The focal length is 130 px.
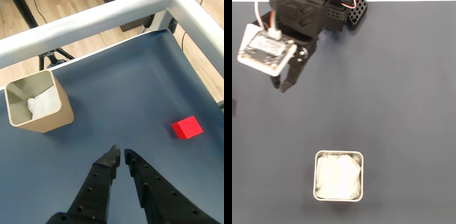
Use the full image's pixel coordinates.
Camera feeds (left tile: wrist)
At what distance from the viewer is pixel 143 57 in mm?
252

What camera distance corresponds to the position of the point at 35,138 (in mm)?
217

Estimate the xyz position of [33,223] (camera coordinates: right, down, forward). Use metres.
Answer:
(-0.117, 0.167, 0.190)

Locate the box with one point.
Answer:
[37,123]

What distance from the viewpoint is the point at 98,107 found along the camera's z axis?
231 mm

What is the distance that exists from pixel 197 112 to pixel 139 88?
0.10 m

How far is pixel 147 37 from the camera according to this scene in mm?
261

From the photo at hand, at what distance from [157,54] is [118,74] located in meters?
0.08

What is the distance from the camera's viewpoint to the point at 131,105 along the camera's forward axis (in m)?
0.23

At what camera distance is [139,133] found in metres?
0.22

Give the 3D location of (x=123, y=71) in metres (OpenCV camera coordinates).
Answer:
(0.020, -0.074, 0.246)

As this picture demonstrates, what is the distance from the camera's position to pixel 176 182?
209 millimetres

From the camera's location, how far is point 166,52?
0.834ft

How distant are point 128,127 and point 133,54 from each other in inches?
5.39

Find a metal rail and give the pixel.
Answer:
[94,19]

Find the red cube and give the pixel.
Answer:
[187,127]

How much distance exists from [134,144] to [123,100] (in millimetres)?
75
